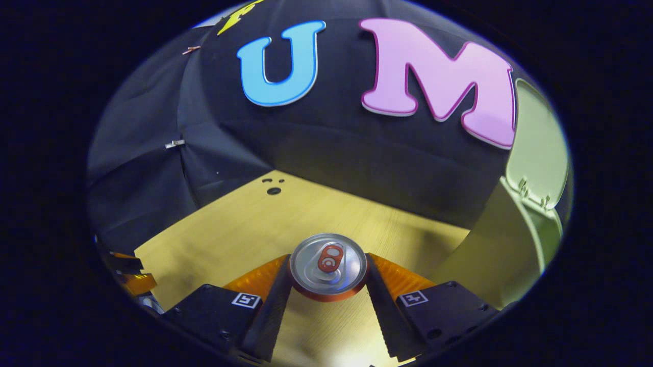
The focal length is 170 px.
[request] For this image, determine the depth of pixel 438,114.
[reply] approx. 23.4 cm
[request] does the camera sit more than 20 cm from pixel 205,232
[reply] yes
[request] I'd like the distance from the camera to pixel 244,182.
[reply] approx. 79.3 cm
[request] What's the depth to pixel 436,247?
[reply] approx. 34.1 cm
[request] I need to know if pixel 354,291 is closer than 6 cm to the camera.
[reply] no
